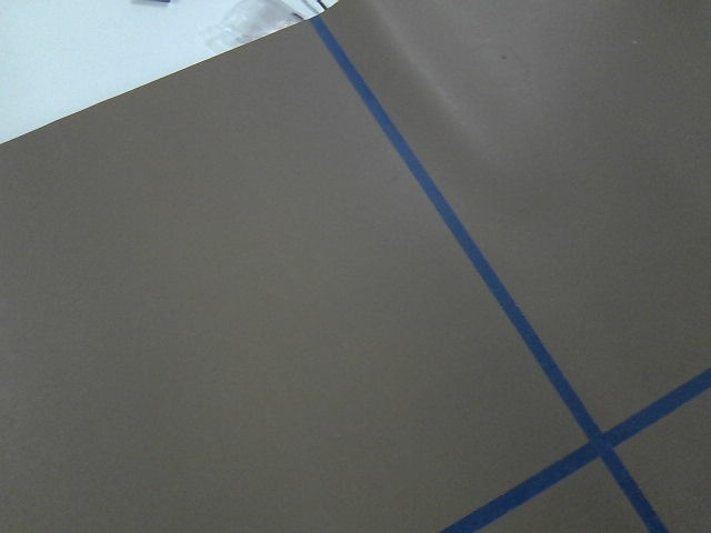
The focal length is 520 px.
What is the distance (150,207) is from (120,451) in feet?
0.570

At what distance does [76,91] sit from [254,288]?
0.881 feet

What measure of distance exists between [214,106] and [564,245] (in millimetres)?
293

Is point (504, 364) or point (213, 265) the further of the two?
point (213, 265)

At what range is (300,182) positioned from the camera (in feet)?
1.292

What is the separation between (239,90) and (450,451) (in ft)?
1.049

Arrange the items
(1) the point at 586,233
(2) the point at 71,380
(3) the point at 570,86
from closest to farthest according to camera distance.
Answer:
(2) the point at 71,380 < (1) the point at 586,233 < (3) the point at 570,86

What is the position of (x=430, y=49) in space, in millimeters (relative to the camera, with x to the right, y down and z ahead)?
(63, -185, 435)

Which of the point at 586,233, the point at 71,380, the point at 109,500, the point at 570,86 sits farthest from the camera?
the point at 570,86

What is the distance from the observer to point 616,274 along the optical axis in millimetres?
365

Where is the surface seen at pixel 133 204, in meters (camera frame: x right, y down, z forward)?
(-0.167, -0.048, 0.389)

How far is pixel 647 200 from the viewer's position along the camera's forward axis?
385 mm

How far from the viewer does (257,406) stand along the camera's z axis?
1.106ft

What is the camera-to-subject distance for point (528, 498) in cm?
31.6

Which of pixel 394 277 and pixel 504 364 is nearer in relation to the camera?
pixel 504 364

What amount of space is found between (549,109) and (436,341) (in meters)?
0.214

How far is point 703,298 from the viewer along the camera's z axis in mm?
359

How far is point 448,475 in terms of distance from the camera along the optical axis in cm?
32.1

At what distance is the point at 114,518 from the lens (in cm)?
31.5

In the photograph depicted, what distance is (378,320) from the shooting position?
0.356 m

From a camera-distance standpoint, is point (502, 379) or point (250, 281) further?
point (250, 281)

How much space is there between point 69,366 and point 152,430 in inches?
2.93

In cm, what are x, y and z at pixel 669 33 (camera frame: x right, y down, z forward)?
(27.0, -20.3, 44.2)
